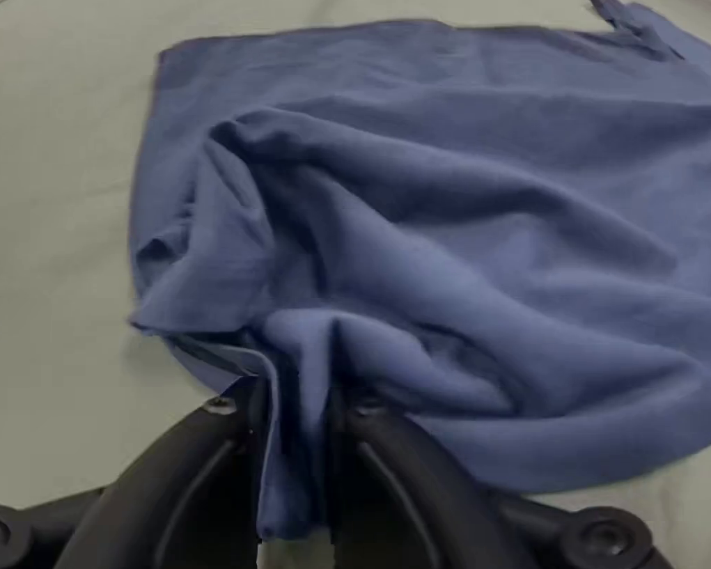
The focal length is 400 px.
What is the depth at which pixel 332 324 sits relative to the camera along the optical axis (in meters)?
0.144

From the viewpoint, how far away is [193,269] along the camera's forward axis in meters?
0.144

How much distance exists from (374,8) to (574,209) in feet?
0.747

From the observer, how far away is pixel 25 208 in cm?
14.5

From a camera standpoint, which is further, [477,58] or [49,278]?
[477,58]

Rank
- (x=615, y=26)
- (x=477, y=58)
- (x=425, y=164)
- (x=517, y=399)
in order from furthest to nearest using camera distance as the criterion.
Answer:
(x=615, y=26) > (x=477, y=58) > (x=425, y=164) > (x=517, y=399)

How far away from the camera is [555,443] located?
0.136m

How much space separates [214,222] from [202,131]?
0.171ft

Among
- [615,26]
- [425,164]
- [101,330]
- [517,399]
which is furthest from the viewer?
[615,26]

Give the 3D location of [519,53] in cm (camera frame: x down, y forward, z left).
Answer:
(-15.3, 22.9, -12.0)

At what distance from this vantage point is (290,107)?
19.5 cm

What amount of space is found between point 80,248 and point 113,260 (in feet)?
0.063

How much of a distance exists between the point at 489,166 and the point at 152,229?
0.515 ft

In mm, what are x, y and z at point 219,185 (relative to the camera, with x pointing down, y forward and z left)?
(-43, 164, 60)

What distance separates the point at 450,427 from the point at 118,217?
0.157 meters

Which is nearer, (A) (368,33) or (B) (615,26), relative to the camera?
(A) (368,33)

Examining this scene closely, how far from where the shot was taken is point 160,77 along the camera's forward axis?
0.201m

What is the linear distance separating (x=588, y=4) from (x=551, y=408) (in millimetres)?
459

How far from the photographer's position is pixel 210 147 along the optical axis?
0.574ft

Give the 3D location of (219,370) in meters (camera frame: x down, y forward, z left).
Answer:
(0.033, 0.141, 0.050)

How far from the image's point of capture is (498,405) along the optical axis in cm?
14.5

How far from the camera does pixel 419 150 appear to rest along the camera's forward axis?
0.593 feet

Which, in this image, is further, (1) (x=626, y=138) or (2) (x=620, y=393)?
(1) (x=626, y=138)
